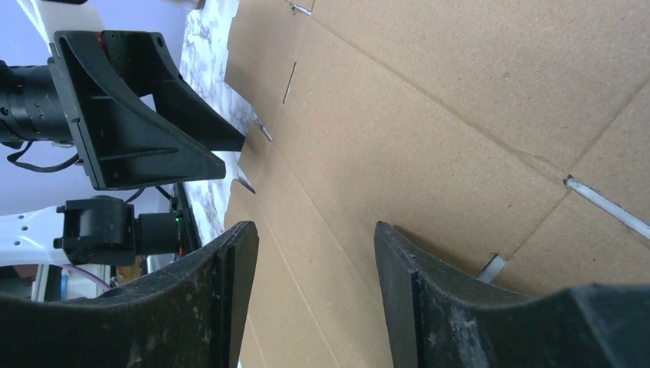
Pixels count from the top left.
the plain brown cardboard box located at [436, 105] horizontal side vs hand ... right
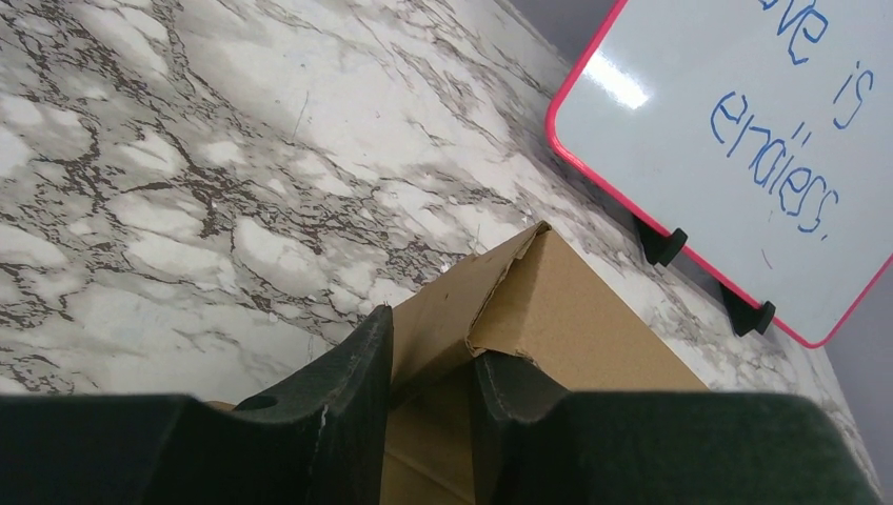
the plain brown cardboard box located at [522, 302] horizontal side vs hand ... right
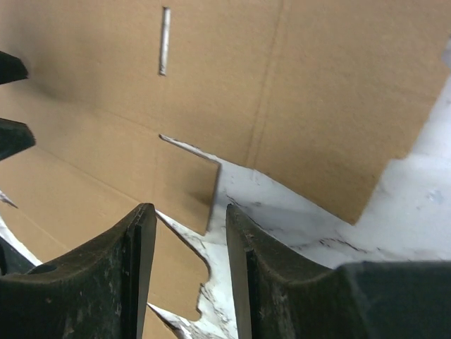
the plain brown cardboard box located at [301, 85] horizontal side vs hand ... right
